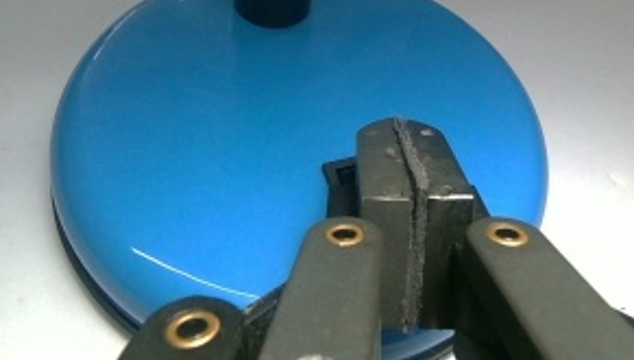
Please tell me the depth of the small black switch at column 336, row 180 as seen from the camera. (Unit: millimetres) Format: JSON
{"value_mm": 110}

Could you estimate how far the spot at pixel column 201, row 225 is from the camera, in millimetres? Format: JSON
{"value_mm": 106}

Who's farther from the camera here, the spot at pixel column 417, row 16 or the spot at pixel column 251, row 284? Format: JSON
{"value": "spot at pixel column 417, row 16"}

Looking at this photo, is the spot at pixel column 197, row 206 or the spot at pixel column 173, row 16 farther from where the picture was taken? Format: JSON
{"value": "spot at pixel column 173, row 16"}

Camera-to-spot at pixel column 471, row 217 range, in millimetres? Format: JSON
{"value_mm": 77}

